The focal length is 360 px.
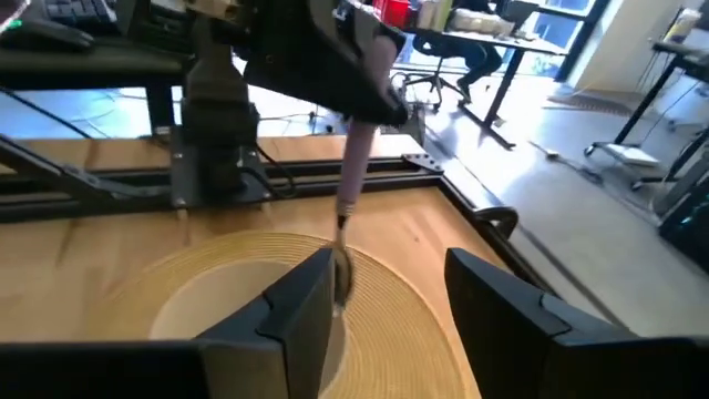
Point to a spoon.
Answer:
(353,176)

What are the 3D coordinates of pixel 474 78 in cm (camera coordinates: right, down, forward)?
(97.6, -106.1, 310.5)

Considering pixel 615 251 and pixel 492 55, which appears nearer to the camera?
pixel 615 251

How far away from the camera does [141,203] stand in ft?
1.418

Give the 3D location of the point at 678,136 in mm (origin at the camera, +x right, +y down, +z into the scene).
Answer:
(2984, -608, 3370)

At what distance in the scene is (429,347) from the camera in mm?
368

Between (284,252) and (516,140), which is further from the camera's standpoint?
(516,140)

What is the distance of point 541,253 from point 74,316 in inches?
77.15

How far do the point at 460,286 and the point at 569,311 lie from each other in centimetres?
3.0

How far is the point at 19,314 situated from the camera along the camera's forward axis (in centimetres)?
31.2

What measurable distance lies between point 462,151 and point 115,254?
2439 millimetres

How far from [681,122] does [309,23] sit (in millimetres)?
4329

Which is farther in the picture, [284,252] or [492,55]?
[492,55]

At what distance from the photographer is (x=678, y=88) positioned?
10.640ft

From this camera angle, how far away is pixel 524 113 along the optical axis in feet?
11.336

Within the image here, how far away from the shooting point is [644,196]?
260.1 centimetres

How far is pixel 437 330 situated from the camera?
0.386m

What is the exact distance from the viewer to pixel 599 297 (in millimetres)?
1700
